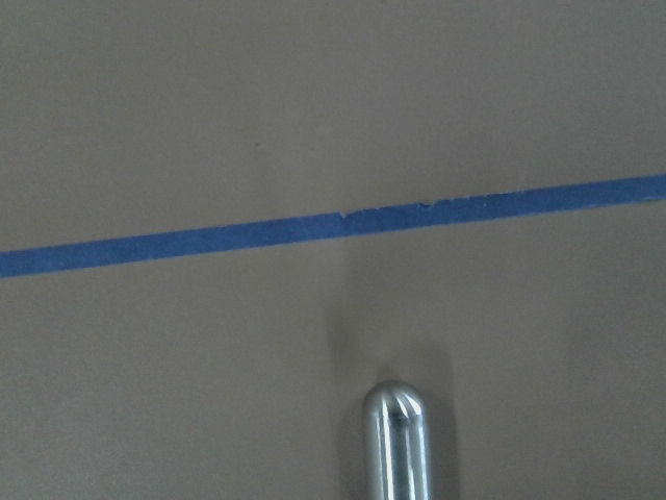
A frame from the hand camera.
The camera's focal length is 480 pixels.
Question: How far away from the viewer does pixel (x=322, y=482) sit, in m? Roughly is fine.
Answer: It's 0.19 meters away.

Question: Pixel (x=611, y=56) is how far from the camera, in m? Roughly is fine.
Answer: Roughly 0.18 meters.

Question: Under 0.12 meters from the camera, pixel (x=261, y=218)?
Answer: no

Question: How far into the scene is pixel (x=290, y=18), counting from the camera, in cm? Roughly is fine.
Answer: I'd estimate 18 centimeters.

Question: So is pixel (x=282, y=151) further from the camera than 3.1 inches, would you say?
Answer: yes

